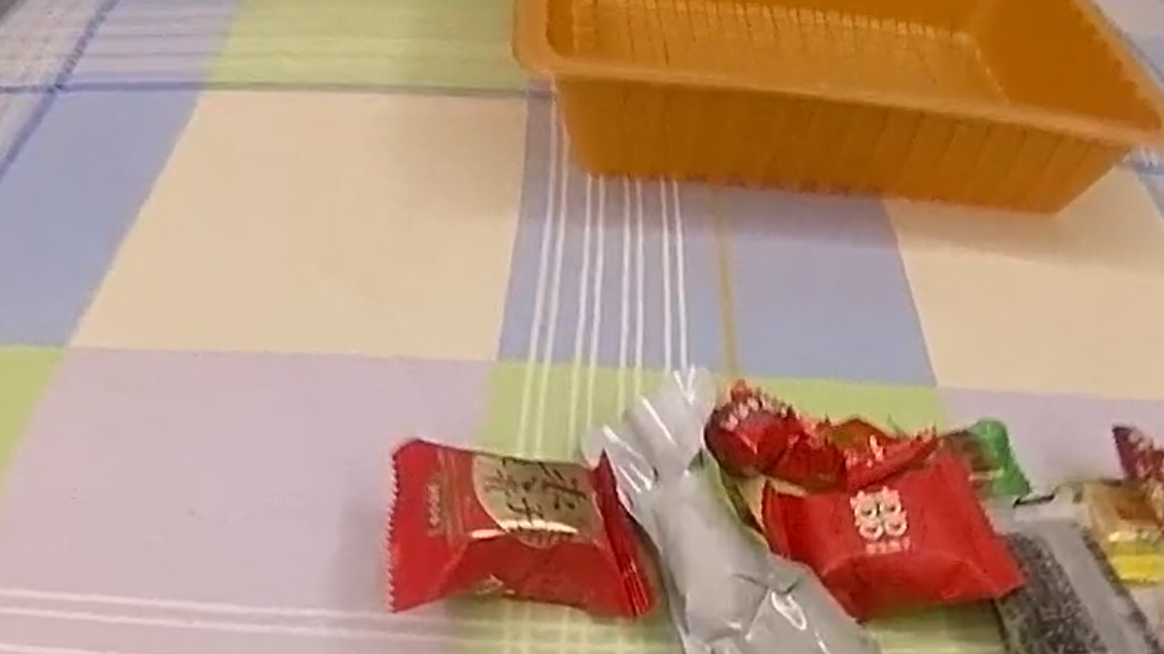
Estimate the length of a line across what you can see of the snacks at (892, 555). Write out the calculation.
Real size: about 3.4 cm
Opposite edges: (880, 485), (902, 610)
Size in the image = sqrt((902 - 880)^2 + (610 - 485)^2) = 127 px
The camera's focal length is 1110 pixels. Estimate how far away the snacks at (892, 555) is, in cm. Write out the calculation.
Distance = focal length * real size / size in the image = 1110 * 3.4 / 127 = 29.7 cm
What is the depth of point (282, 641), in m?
0.265
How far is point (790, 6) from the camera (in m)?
0.537
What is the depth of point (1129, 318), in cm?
42.3
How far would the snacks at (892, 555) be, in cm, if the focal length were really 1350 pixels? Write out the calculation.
Distance = focal length * real size / size in the image = 1350 * 3.4 / 127 = 36.1 cm
